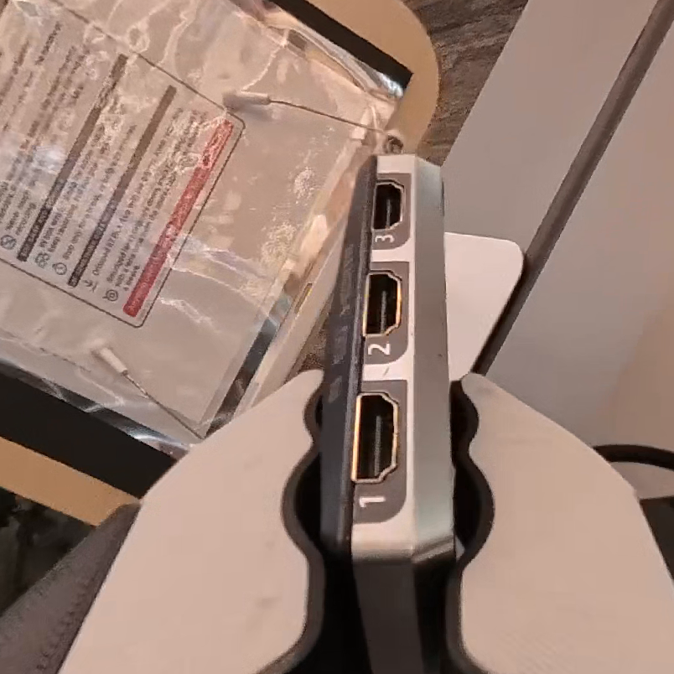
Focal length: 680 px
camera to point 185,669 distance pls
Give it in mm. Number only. 69
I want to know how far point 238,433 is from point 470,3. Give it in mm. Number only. 2494
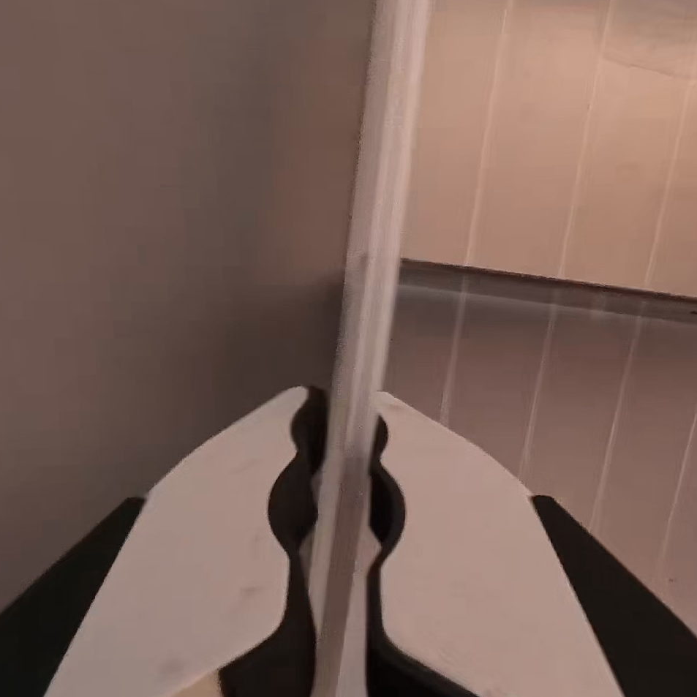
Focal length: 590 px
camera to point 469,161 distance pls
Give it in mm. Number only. 208
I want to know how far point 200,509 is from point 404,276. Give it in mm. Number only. 130
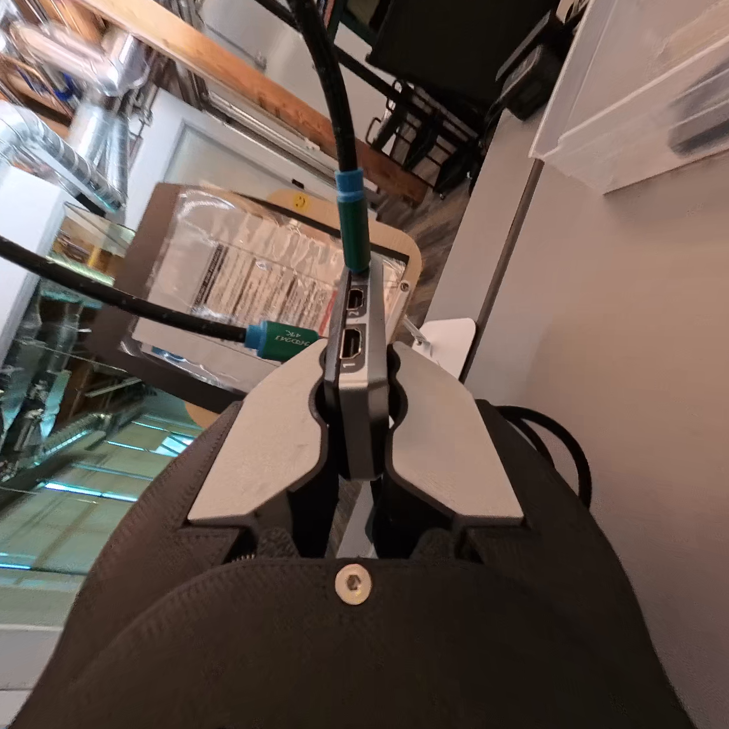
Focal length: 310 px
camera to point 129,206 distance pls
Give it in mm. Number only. 3245
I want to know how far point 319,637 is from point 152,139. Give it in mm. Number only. 4589
